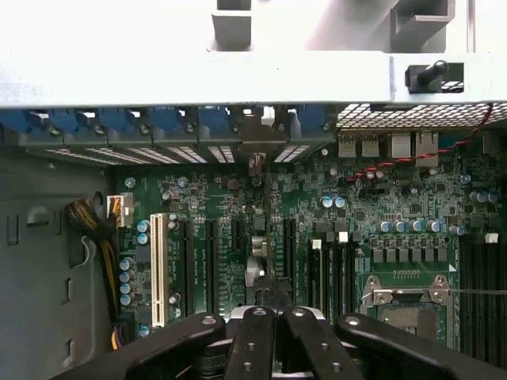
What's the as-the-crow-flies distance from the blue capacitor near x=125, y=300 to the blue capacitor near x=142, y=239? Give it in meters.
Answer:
0.049
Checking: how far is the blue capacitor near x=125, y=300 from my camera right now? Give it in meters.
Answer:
0.239
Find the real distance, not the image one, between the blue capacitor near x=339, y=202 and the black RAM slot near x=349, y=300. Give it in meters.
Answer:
0.079
